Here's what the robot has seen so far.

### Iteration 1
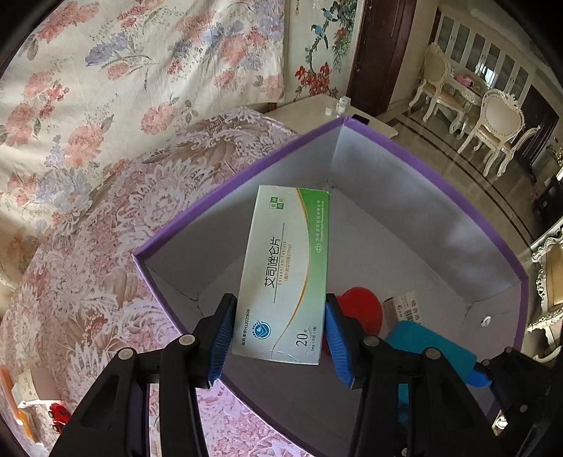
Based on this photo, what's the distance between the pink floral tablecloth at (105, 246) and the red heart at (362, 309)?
Roughly 34.0 cm in a straight line.
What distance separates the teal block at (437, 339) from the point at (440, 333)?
roughly 13.3 cm
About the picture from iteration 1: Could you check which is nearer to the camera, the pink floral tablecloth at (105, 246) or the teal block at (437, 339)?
It's the teal block.

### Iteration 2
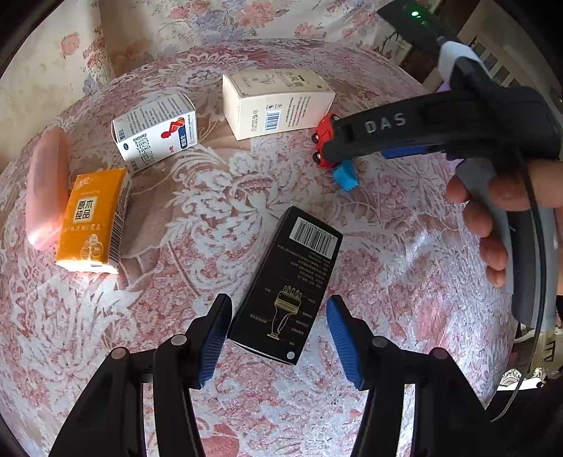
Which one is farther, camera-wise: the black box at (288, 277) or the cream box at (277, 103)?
The cream box is farther.
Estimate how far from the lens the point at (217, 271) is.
I'd estimate 14.3 cm.
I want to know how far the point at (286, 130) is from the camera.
Maybe 19.7 cm.

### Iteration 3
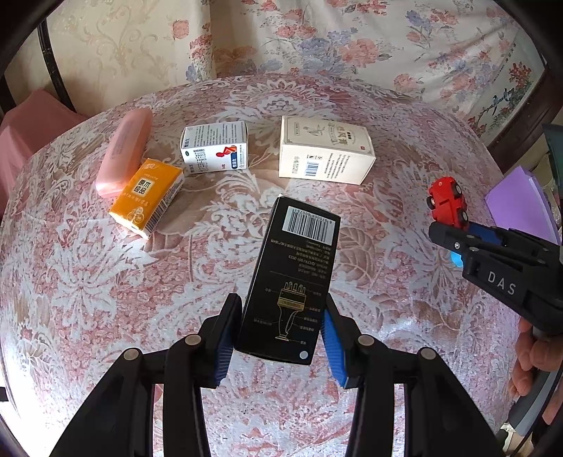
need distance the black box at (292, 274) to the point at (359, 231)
13.6 cm
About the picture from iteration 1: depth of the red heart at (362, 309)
The red heart at (362, 309) sits about 17.3 cm away.
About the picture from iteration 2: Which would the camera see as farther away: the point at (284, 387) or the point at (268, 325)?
The point at (284, 387).
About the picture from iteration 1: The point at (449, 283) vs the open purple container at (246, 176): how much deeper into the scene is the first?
7.1 cm.
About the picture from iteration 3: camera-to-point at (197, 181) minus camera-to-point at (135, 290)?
The gap is 4.9 cm.
